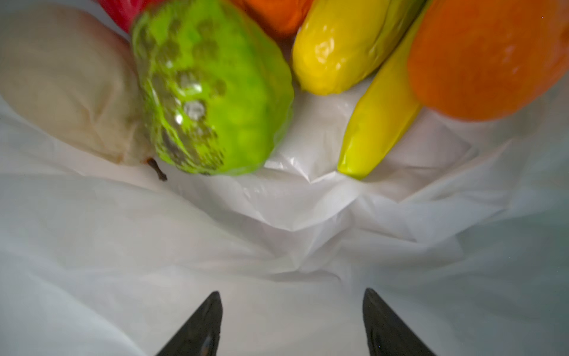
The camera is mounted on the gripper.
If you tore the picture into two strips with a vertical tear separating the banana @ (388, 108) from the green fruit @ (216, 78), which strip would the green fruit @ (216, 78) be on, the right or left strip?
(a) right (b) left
(b) left
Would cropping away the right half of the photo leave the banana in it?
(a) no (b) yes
(a) no
